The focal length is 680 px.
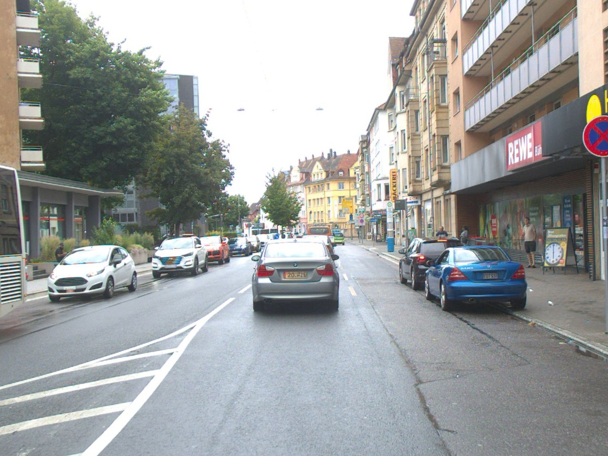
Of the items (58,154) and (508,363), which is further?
(58,154)

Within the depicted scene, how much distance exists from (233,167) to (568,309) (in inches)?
2198

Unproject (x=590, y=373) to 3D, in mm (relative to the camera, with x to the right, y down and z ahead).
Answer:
(3230, 1569, 7539)

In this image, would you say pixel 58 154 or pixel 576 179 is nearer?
pixel 576 179

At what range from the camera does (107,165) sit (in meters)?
52.0

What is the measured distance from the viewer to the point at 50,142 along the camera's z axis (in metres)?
54.2

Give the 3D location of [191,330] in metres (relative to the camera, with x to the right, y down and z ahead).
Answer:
(-1.83, 1.59, 11.05)

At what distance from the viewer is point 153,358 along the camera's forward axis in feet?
28.4

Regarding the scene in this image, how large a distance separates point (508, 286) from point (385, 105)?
2237 inches

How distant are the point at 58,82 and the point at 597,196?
145ft

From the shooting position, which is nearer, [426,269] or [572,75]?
[426,269]

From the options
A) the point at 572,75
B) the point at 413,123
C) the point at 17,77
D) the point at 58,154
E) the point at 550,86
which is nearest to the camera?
the point at 572,75

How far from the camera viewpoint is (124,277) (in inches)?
807

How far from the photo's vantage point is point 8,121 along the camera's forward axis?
142ft

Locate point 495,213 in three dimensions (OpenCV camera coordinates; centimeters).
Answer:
(936, -68, 3288)

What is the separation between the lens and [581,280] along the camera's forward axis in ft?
60.5

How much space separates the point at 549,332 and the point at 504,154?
550 inches

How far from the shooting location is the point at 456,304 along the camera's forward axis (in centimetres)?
1370

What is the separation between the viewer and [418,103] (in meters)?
49.6

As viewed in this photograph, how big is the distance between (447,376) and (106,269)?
1374 cm

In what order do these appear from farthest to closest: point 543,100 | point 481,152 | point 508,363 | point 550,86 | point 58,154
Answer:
point 58,154
point 481,152
point 543,100
point 550,86
point 508,363

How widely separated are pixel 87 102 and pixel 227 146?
18035 mm

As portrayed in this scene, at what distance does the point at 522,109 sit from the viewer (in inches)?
1077
